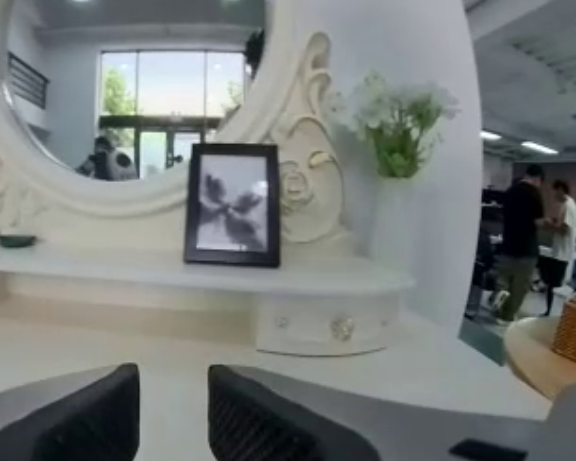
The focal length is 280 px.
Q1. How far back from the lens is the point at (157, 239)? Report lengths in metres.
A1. 0.364

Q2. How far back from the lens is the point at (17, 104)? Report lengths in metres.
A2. 0.288

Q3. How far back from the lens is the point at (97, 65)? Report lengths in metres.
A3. 0.341

